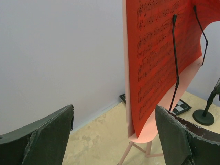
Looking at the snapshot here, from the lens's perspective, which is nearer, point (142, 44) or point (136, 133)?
point (142, 44)

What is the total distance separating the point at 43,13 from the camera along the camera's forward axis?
1.745 feet

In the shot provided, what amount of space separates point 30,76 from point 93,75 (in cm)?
28.4

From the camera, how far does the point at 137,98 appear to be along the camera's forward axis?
22.2 centimetres

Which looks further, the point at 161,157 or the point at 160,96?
the point at 161,157

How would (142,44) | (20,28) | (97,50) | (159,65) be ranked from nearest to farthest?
(142,44) < (159,65) < (20,28) < (97,50)

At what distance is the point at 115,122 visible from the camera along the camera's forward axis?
32.04 inches

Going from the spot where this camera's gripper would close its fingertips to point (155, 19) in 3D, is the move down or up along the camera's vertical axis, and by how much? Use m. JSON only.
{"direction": "up", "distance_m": 0.107}

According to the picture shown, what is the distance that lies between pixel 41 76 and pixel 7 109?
0.17m

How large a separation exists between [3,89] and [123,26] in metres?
0.56

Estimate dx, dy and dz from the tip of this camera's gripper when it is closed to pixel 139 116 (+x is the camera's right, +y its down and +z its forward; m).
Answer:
(0.047, 0.032, 0.097)

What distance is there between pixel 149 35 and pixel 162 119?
114 millimetres

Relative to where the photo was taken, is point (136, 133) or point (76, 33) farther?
point (76, 33)

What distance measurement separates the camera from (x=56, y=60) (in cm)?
62.1

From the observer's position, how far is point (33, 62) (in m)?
0.57

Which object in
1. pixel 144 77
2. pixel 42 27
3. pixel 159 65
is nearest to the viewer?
pixel 144 77

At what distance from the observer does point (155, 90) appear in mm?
268

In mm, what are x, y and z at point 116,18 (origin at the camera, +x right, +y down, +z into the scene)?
(36, -313, 726)

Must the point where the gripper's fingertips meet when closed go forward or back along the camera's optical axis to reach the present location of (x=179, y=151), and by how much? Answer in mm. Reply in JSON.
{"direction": "back", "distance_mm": 64}

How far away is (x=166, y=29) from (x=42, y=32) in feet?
1.56

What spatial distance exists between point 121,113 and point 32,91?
0.48 metres

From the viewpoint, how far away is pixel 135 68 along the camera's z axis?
0.19 metres

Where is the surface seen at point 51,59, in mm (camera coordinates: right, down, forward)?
(-231, -92, 605)

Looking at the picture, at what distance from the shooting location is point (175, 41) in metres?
0.27

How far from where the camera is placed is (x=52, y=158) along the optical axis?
10.4 cm

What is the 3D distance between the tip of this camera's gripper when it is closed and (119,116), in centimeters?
72.4

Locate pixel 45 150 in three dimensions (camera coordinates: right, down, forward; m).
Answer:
(-0.040, 0.043, 0.096)
